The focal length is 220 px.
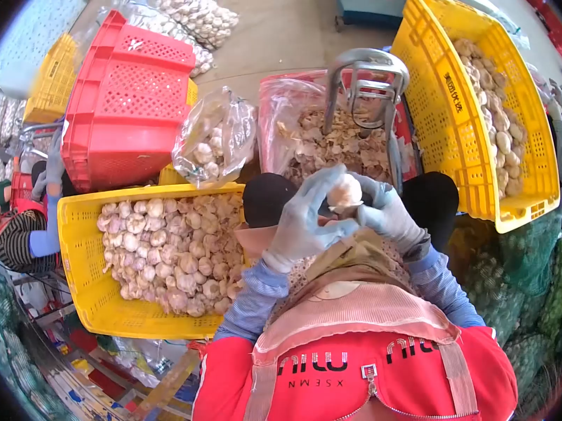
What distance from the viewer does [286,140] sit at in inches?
24.48

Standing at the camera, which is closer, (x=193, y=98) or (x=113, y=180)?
(x=113, y=180)

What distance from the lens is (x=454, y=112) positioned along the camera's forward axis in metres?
0.314

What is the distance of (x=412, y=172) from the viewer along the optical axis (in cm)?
52.4

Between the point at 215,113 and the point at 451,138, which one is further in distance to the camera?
the point at 215,113

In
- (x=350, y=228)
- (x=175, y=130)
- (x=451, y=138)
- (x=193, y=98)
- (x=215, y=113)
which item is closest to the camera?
(x=350, y=228)

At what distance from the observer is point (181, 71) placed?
463mm

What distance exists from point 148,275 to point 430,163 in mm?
923

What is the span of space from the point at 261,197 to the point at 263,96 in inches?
13.09

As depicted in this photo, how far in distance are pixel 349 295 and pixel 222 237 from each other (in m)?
0.428

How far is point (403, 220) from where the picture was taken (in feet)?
0.988

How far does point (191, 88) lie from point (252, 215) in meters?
0.777

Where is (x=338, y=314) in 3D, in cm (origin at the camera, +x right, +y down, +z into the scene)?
(9.0, 16.6, 30.7)

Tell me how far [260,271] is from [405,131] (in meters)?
0.547

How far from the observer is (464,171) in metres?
0.329

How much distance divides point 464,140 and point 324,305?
0.437 meters

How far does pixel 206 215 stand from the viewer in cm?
62.6

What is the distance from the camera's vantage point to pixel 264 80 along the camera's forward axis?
0.572m

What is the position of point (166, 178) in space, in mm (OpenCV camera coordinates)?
(-390, -106, 653)

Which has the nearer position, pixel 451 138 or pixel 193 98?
pixel 451 138

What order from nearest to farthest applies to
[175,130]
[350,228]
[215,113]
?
[350,228] < [175,130] < [215,113]

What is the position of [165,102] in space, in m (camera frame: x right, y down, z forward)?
(-0.279, -0.257, 0.418)

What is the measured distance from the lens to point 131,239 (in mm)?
539
